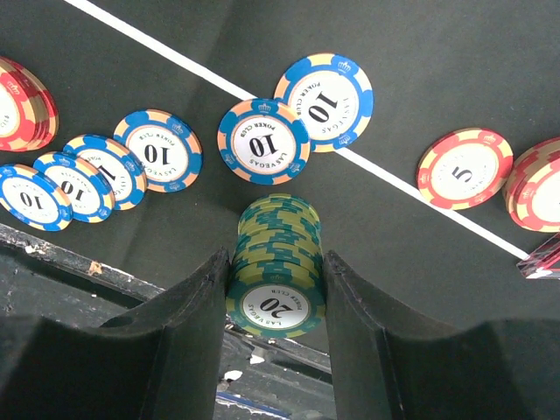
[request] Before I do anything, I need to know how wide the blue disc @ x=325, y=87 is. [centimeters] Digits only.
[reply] 3
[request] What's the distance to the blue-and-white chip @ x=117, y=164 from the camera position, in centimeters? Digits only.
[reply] 15
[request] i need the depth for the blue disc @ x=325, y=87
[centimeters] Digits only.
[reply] 13
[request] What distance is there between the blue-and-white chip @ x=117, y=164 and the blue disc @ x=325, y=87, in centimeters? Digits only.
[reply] 10
